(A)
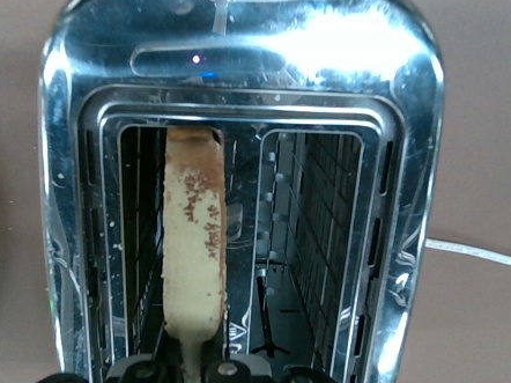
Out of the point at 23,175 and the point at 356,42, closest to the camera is the point at 356,42.
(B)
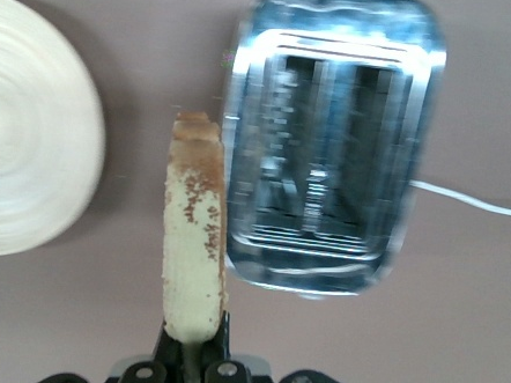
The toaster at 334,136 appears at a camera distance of 365 millimetres.
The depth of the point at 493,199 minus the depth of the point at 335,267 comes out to 178 millimetres.
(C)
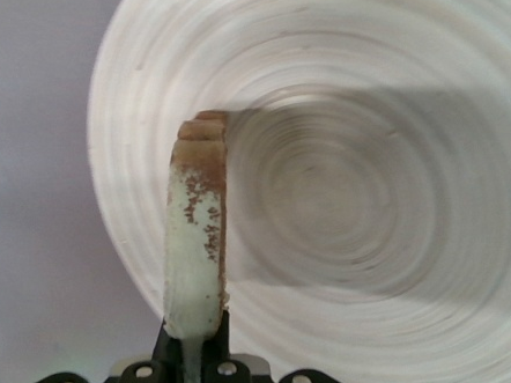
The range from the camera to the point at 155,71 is 253 millimetres.
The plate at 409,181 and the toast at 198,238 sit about 137 millimetres from each other.
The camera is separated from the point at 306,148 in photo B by 368 millimetres.
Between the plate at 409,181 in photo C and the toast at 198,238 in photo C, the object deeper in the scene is the plate.
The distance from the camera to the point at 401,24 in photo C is 187 millimetres.
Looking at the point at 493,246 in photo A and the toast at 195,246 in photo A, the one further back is the point at 493,246 in photo A.
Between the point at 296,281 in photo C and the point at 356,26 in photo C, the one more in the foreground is the point at 356,26 in photo C.
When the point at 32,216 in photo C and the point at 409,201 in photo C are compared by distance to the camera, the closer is the point at 409,201 in photo C.
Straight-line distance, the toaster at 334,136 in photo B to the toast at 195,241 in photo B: 249 millimetres.
